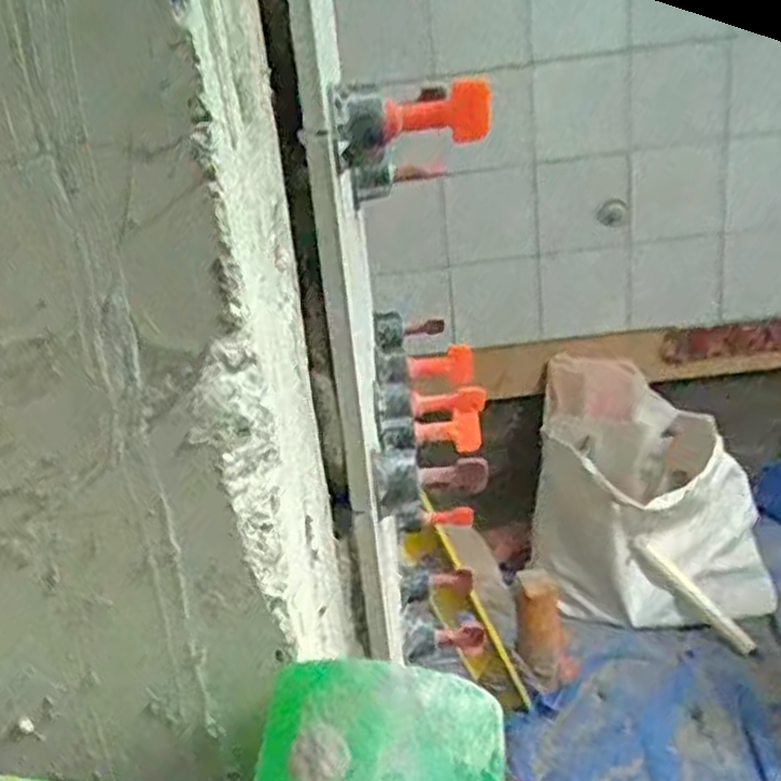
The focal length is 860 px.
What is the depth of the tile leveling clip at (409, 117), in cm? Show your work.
Endpoints: (335, 118), (491, 108)
Real size ≈ 5.8 cm
Apparent size = √((491 − 335)² + (118 − 108)²) = 156 px
Distance from the camera = focal length × real size / apparent size = 860 × 5.8 / 156 = 32.0 cm
